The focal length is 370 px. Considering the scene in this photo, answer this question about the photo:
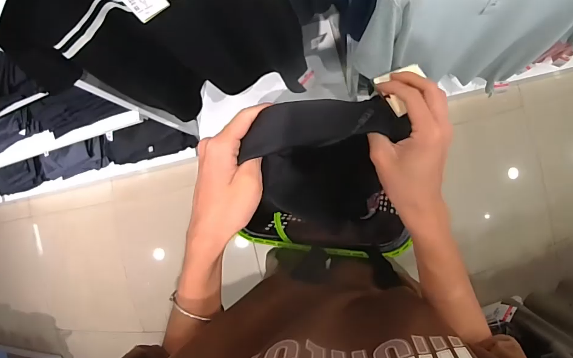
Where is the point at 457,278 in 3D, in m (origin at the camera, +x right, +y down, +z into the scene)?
(0.168, 0.105, 0.336)

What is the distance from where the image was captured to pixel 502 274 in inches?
52.40

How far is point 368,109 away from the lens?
32.7 centimetres

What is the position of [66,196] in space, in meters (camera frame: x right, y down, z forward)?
(-1.042, 0.116, 1.537)

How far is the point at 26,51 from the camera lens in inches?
18.15

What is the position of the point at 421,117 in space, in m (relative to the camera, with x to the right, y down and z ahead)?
(0.115, -0.051, 0.299)

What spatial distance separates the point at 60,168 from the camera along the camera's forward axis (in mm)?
1411

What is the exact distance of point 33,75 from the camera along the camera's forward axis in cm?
53.6

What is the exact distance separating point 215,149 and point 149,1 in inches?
11.22

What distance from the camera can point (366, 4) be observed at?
53.7cm

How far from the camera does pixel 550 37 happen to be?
0.604 m

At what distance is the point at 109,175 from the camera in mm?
1460

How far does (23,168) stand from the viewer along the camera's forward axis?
145.5cm

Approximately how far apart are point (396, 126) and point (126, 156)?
4.281ft

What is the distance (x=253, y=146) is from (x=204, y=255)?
0.353 feet
